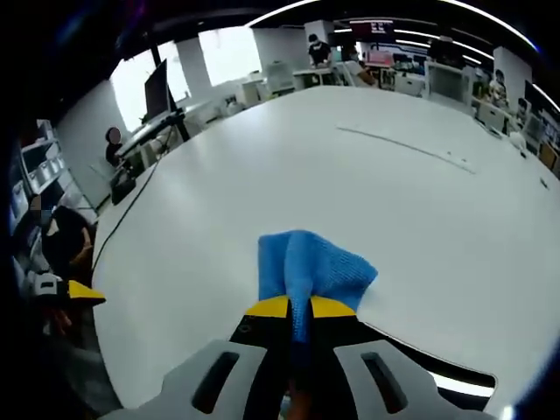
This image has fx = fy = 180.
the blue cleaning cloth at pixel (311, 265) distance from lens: 12 cm
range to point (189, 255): 18 cm
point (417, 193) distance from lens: 19 cm
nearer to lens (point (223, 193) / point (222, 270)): point (222, 270)
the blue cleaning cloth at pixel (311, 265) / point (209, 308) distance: 10 cm
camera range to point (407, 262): 14 cm
